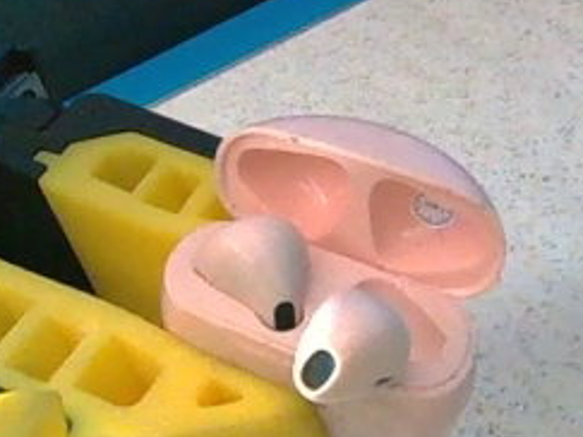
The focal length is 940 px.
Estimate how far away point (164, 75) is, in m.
0.703
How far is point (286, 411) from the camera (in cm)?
13.3
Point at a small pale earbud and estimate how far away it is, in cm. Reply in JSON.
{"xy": [255, 258], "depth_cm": 13.5}
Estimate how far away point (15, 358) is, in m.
0.137
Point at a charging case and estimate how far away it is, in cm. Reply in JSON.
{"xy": [394, 222], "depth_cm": 14.5}
